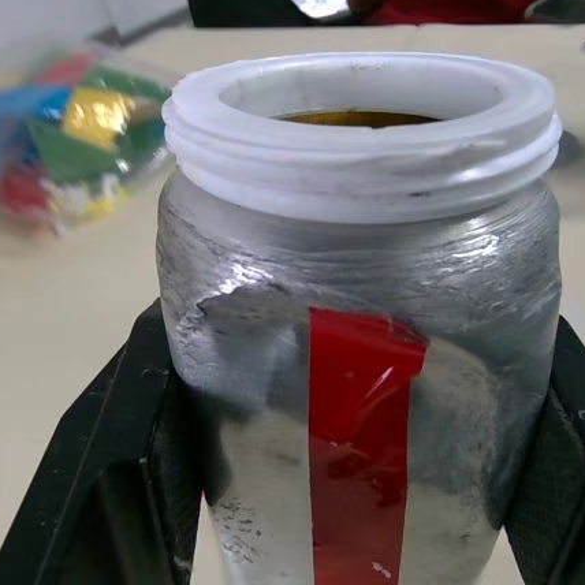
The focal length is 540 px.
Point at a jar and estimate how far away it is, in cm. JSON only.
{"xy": [361, 276], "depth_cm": 5.4}
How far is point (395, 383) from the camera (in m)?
0.056
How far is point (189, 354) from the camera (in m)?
0.064
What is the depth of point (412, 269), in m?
0.054
